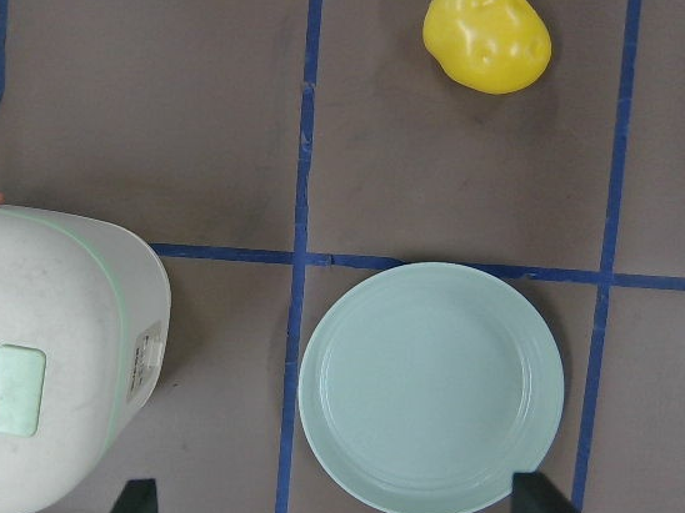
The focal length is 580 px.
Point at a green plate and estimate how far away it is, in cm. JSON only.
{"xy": [430, 378], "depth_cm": 45.7}
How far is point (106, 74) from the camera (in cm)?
45.1
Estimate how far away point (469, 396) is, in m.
0.46
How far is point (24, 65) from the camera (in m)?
0.45
